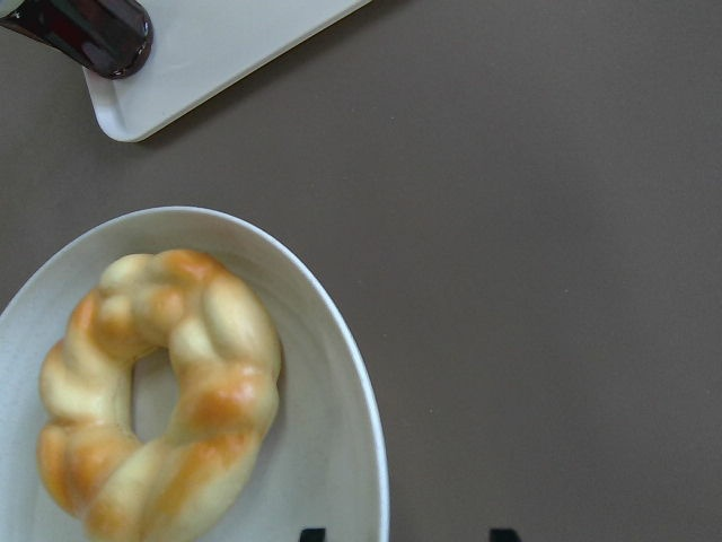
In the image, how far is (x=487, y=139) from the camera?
0.311m

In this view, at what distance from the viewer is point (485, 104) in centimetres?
31.3

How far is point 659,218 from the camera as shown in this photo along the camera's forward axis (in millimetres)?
277

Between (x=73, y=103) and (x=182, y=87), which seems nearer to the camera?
(x=182, y=87)

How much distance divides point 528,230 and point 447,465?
0.474ft

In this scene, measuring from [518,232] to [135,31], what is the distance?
0.304 meters

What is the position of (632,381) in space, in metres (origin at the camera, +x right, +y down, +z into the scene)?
(0.143, 0.059, 0.276)

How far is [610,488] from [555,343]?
0.080 m

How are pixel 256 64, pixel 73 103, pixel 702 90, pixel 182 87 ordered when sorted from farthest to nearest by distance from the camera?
pixel 73 103 → pixel 182 87 → pixel 256 64 → pixel 702 90

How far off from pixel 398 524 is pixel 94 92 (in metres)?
0.377

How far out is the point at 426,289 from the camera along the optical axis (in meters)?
0.317

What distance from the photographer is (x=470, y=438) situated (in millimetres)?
302

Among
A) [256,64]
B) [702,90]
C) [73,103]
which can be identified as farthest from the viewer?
[73,103]

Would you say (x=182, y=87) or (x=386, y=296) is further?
(x=182, y=87)

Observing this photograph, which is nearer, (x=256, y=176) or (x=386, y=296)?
(x=386, y=296)

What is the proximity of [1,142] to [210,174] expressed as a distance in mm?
225

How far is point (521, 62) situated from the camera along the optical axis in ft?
1.009

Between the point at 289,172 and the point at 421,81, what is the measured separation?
10.5 centimetres

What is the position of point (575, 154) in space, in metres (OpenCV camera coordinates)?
(0.120, -0.065, 0.293)

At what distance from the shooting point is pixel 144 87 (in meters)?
0.395

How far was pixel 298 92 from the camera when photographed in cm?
35.7

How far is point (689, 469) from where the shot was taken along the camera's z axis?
26.5cm

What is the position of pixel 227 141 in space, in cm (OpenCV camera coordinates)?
(-9.7, -9.1, 37.4)
